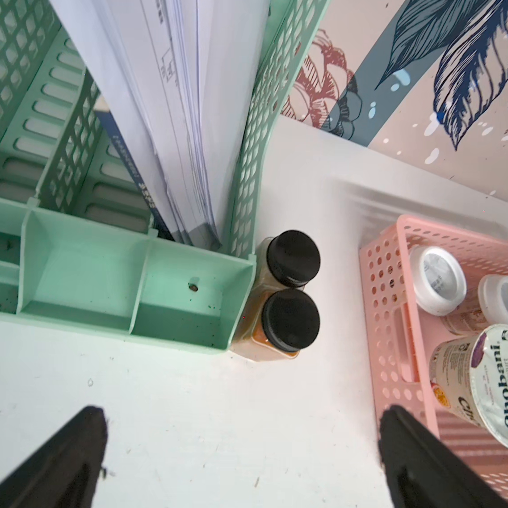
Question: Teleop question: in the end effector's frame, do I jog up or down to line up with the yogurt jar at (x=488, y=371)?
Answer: Shift down.

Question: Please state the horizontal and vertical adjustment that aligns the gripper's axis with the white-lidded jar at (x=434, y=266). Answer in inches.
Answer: Move 8.3 inches right and 3.1 inches down.

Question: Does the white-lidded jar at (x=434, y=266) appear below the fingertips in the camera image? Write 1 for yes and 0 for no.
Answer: 0.

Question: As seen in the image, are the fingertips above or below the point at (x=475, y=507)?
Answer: The fingertips appear above the point at (x=475, y=507) in the image.

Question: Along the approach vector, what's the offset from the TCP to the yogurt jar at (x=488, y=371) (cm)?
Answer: 11.6 centimeters or so.

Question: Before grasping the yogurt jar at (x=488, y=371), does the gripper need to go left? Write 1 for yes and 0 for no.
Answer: 0

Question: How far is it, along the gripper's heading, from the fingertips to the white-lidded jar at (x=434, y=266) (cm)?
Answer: Roughly 22.3 centimeters ahead of the tips.

